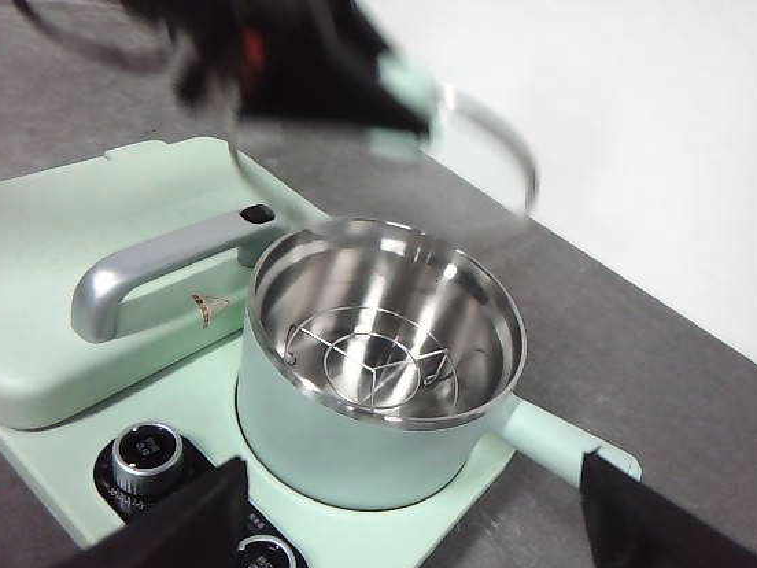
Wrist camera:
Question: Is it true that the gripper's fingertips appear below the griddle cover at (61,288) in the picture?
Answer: Yes.

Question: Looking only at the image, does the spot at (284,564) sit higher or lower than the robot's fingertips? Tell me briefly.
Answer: In the image, the spot at (284,564) appears lower than the robot's fingertips.

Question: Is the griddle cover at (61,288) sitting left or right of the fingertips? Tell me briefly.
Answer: Left, no doubt.

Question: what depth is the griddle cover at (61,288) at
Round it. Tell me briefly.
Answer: The camera is 35 cm from the griddle cover at (61,288).

